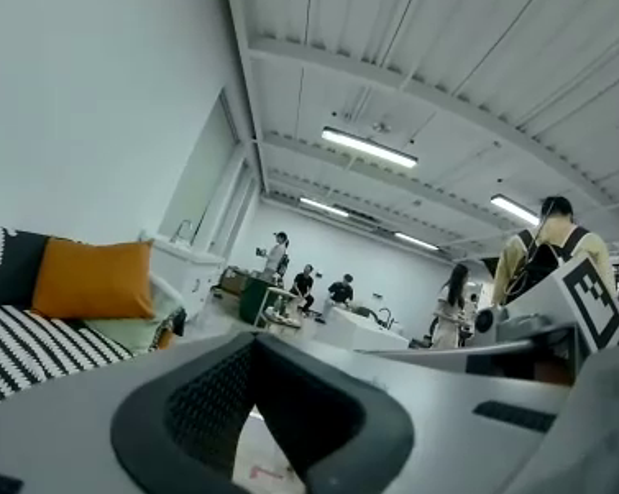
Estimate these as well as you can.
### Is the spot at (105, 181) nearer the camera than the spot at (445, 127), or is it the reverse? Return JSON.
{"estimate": "spot at (105, 181)"}

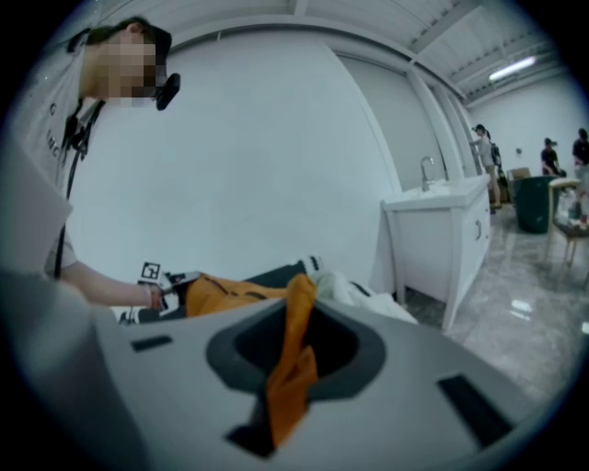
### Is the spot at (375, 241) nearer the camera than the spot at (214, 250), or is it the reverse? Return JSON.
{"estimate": "spot at (214, 250)"}

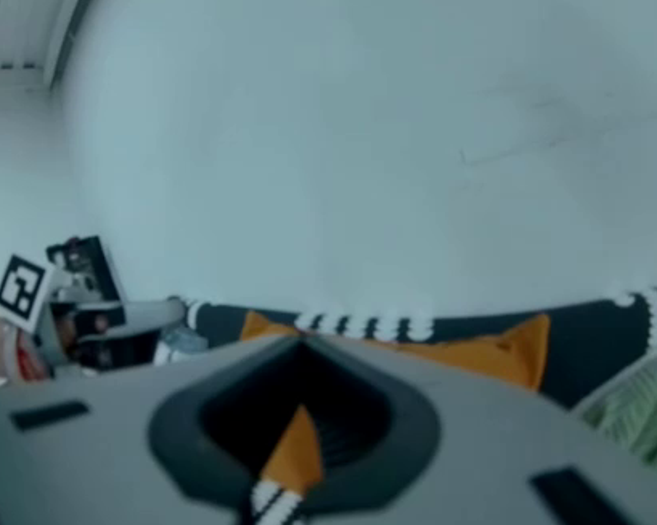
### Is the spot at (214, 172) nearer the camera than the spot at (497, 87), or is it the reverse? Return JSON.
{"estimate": "spot at (497, 87)"}

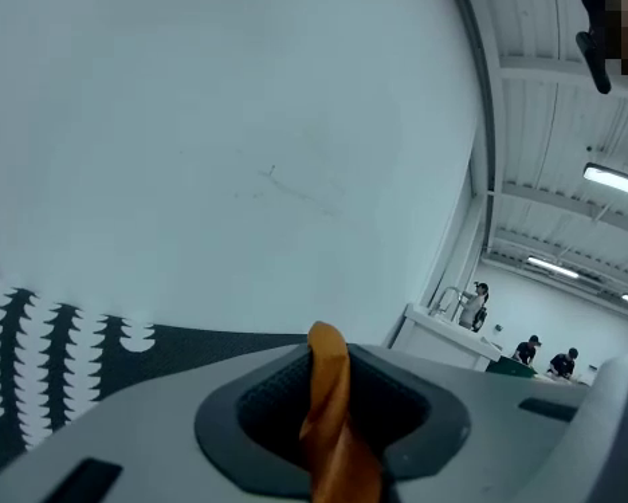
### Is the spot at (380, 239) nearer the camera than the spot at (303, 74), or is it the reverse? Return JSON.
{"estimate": "spot at (303, 74)"}

